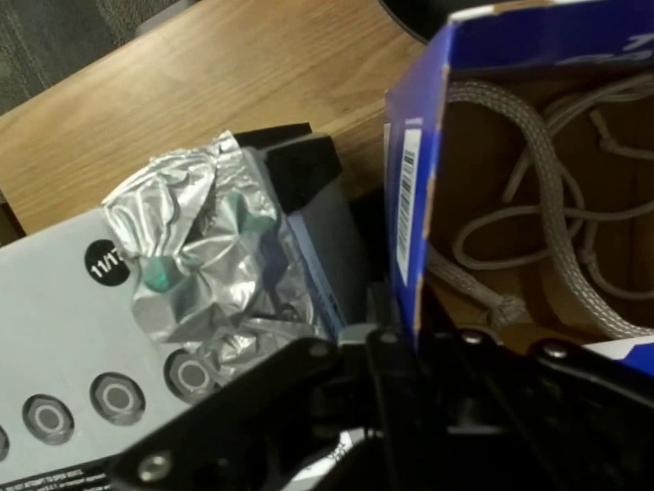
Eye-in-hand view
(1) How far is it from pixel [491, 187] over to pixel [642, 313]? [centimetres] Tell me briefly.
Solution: approx 13.8 centimeters
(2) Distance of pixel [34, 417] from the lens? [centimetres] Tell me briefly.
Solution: 21.7 centimeters or so.
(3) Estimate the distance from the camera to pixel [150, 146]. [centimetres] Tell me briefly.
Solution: Maybe 38.8 centimeters.
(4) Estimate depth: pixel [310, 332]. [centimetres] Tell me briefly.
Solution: 18.1 centimeters.
